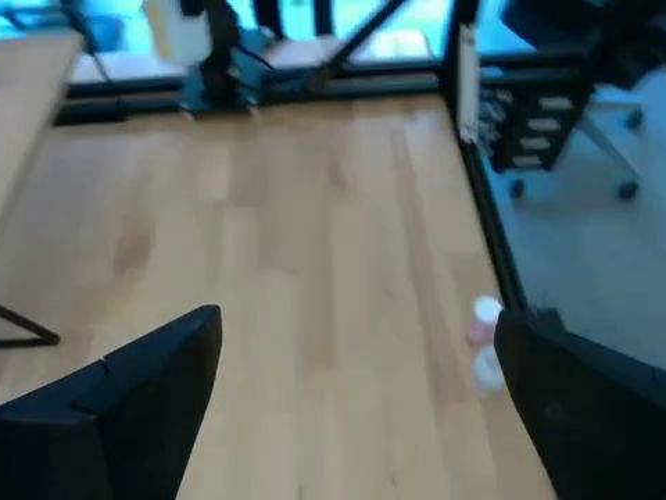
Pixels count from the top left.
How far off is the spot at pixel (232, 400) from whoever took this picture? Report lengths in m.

0.465 m.

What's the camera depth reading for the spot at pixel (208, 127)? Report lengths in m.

0.702 m.

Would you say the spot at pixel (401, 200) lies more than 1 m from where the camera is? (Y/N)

N.

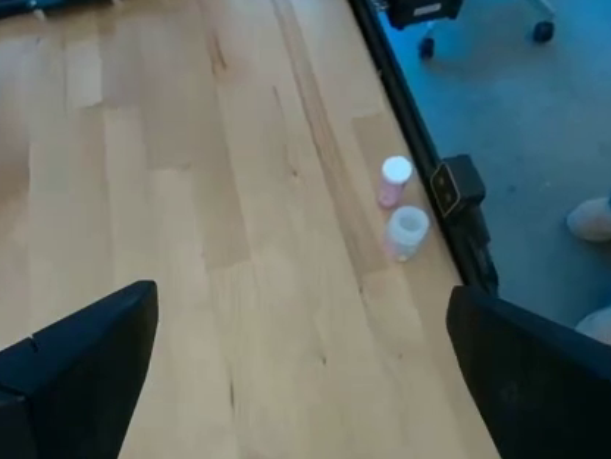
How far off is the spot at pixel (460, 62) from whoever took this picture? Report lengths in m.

1.612 m.

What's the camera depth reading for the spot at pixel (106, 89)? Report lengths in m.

0.572 m.

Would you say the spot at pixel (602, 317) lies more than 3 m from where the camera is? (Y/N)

N.

